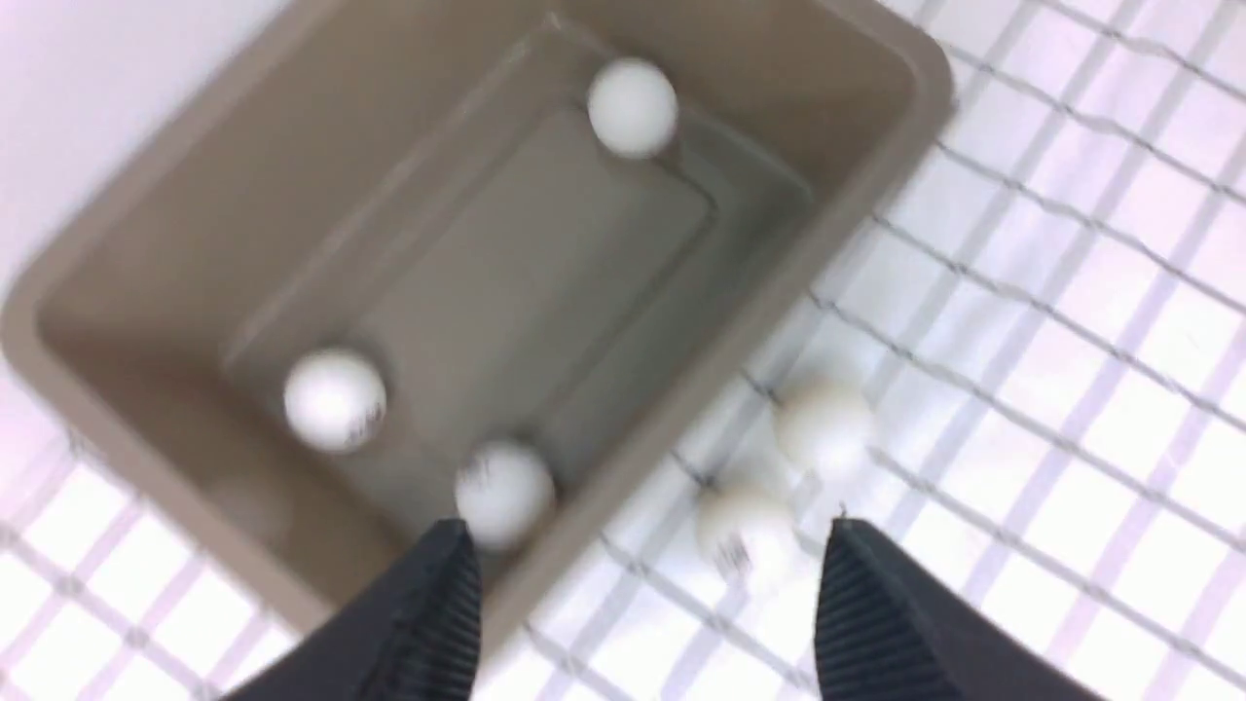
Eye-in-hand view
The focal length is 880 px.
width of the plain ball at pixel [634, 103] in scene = 0.04 metres
